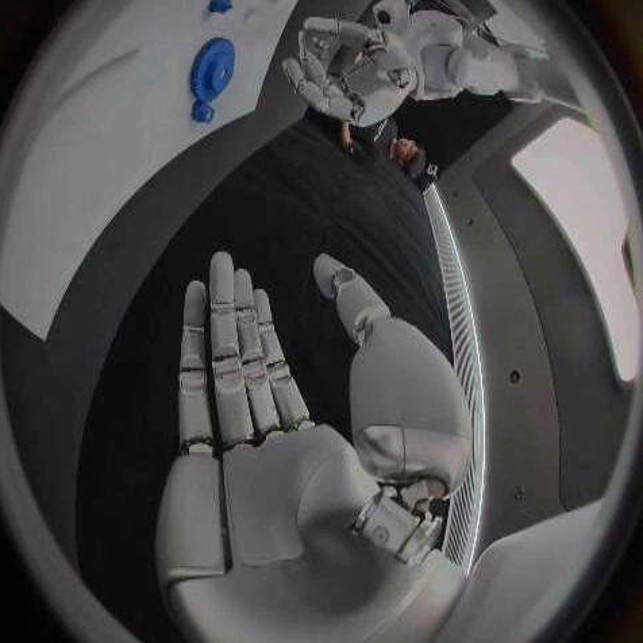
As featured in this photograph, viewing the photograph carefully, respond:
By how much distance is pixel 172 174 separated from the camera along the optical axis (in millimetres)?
152

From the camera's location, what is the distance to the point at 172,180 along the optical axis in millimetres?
158

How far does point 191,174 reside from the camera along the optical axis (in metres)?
0.190

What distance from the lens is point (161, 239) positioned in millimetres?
193

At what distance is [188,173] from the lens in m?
0.183
